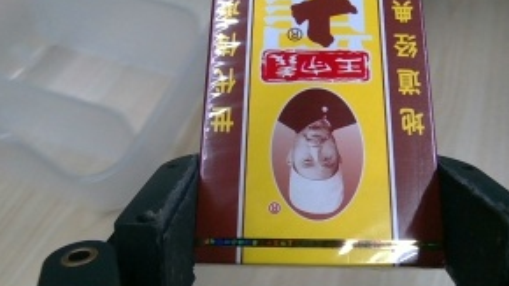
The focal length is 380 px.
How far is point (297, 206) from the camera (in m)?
0.089
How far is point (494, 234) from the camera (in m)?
0.070
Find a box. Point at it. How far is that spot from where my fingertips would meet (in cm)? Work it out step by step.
Where the fingertips would meet: pixel (315, 179), depth ≈ 11.2 cm
Box: pixel (318, 195), depth ≈ 9.0 cm
Ahead = object depth - fingertip depth = 9.0 - 11.2 = -2.2 cm
Right of the fingertips ≈ -0.1 cm
Down from the fingertips ≈ 0.2 cm
Distance = √(ahead² + right² + down²) = √((-2.2)² + (-0.1)² + 0.2²) = 2.2 cm
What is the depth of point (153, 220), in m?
0.068
